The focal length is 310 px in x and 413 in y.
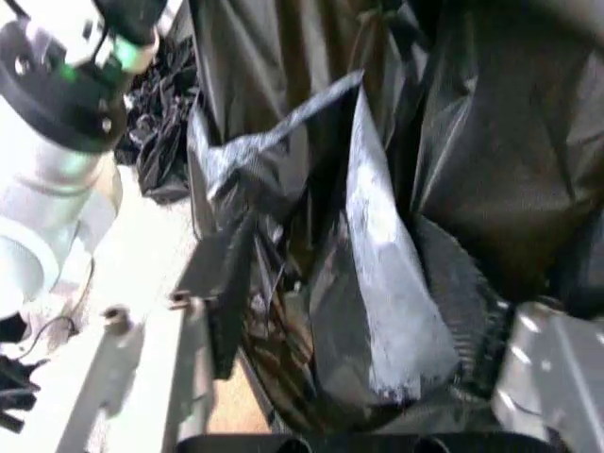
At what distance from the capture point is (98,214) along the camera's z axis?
0.718 feet

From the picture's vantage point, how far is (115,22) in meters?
0.14

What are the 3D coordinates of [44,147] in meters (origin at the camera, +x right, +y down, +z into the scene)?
(-0.139, -0.033, 0.166)

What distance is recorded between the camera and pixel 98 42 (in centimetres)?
14.8

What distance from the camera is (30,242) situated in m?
0.19

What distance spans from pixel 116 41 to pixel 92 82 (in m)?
0.03

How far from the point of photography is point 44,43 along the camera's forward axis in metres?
0.15

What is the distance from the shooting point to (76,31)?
0.476 feet

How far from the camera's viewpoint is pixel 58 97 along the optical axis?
0.526ft

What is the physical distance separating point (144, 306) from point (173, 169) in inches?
12.25

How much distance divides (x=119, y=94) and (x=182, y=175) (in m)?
0.77

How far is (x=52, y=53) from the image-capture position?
153mm

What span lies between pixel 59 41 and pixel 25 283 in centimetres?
13.3

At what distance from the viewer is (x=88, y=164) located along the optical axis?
0.607 ft

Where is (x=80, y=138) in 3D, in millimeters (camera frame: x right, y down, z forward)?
(-123, -38, 171)

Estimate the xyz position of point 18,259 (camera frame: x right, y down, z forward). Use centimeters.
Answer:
(-18.2, 1.5, 19.7)
